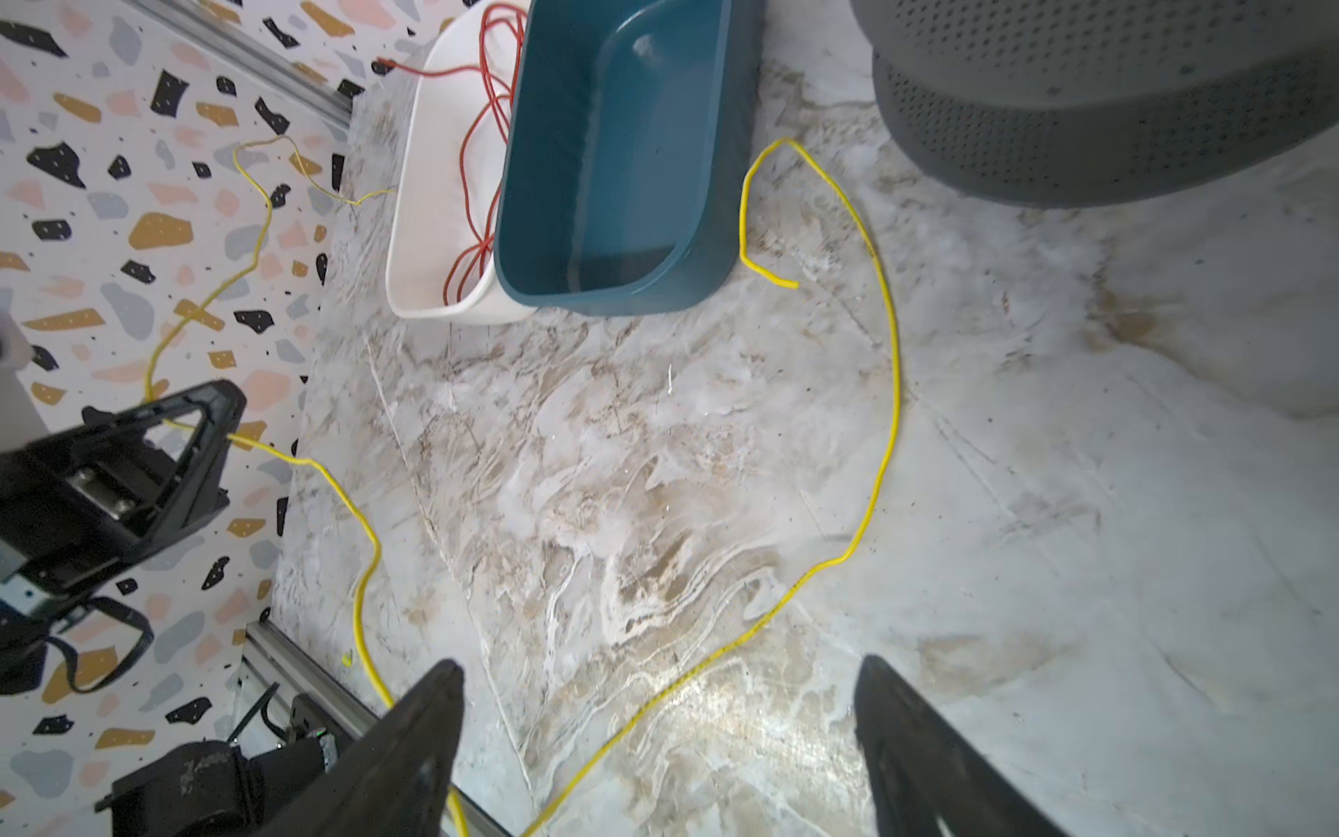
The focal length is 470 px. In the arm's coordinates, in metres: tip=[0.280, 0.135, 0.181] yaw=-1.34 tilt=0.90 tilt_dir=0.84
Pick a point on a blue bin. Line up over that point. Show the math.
Blue bin: at (625, 169)
Spot straight below the gripper: (855, 591)
Gap right in the image ≈ -0.130 m
Gap up in the image ≈ 0.268 m
Image right, in the arm's axes = (cos(yaw), sin(yaw)) = (cos(-1.34), sin(-1.34)) = (0.229, -0.973)
Image up, in the arm's axes = (-sin(yaw), cos(yaw)) = (0.973, 0.229)
Move = gap right · image right + gap up · image up = -0.130 · (0.229, -0.973) + 0.268 · (0.973, 0.229) = (0.231, 0.188) m
Goal = tip + move = (0.280, 0.135) + (0.231, 0.188) = (0.511, 0.323) m
Distance to move = √(0.231² + 0.188²) = 0.298 m
Lined up before the move (within 0.02 m)? 0.298 ≥ 0.02, so no
